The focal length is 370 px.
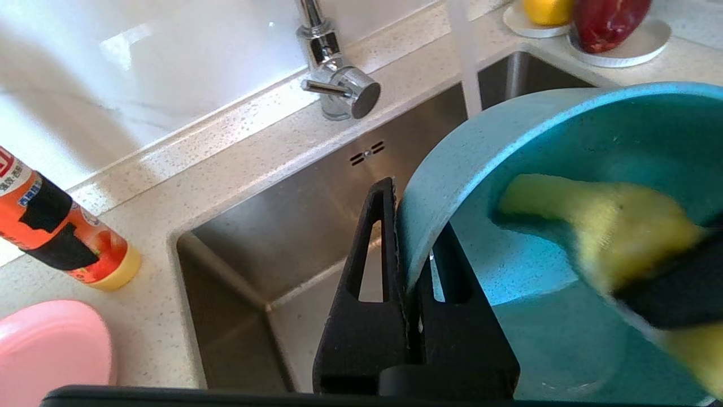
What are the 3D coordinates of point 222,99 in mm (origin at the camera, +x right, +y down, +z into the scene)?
(-165, -135, 436)

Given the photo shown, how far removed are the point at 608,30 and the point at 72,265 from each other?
0.58 m

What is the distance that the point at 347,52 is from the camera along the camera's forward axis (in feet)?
1.52

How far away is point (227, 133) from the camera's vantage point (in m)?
0.46

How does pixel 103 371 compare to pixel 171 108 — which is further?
pixel 171 108

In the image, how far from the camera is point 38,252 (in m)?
0.29

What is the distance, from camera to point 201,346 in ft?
1.03

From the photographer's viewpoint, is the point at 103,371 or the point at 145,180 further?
the point at 145,180

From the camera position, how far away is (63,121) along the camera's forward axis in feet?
1.24

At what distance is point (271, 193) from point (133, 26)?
216 mm

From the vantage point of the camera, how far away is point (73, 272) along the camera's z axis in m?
0.32

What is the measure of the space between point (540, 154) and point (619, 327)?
0.07 metres

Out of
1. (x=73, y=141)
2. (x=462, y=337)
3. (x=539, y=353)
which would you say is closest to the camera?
(x=462, y=337)

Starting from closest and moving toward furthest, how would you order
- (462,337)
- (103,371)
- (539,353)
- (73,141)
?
(462,337)
(539,353)
(103,371)
(73,141)

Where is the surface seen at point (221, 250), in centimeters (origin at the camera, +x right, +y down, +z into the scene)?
(-16.8, 4.6, 44.1)

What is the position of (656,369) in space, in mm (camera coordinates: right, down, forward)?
(101, 53, 122)

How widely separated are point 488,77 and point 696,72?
0.21 m

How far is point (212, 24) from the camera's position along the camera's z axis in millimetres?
387

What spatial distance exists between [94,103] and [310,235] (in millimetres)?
286

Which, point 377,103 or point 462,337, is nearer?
point 462,337

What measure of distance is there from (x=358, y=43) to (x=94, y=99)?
308mm

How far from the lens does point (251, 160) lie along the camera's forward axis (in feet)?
1.45

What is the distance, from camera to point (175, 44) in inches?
15.06
